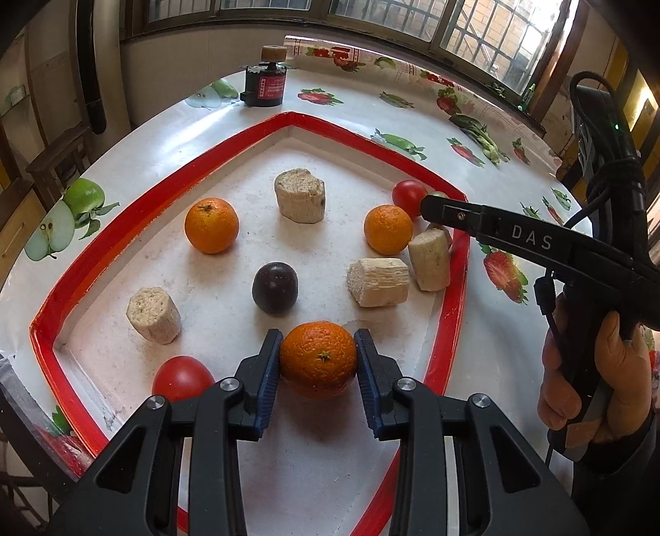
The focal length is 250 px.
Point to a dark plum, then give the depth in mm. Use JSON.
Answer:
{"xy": [275, 287], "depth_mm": 125}

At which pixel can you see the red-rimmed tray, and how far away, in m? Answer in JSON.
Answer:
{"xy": [176, 177], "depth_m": 0.153}

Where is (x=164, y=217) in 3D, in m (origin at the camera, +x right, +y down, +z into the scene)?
(-0.110, -0.038, 0.157)

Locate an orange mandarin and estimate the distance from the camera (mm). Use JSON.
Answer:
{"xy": [318, 358], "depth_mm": 99}

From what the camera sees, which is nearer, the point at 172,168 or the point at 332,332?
the point at 332,332

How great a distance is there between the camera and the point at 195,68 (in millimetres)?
1052

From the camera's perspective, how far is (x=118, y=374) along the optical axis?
99 mm

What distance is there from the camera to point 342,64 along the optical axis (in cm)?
42.5

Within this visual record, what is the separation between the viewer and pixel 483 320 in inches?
6.68

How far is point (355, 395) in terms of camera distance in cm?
12.0

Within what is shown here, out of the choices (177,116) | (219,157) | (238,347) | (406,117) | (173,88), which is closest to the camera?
(238,347)

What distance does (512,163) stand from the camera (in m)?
0.43

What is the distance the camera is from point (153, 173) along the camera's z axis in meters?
0.19

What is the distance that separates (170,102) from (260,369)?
194.7 centimetres

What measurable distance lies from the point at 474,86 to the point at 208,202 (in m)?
1.45

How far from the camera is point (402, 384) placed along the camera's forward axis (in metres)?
0.08

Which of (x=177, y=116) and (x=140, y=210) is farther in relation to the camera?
(x=177, y=116)

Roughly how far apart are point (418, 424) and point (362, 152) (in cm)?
23.8

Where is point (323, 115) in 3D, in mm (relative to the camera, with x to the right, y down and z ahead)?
(8, -216, 307)

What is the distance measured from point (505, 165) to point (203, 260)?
1.893 feet
